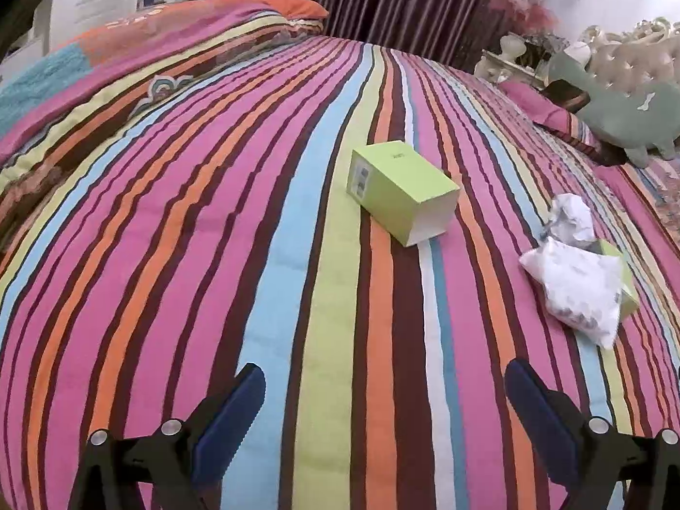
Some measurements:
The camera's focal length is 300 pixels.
The object referred to as the long green box is roughly 11 cm long.
Depth-wise, of the white printed bag and the crumpled paper, the nearer is the white printed bag.
The long green box at (402, 194) lies at a distance from the striped bed cover at (191, 261) of about 16 cm.
The Euclidean distance from the crumpled paper at (571, 218) to the white printed bag at (578, 290) measures 9 cm.
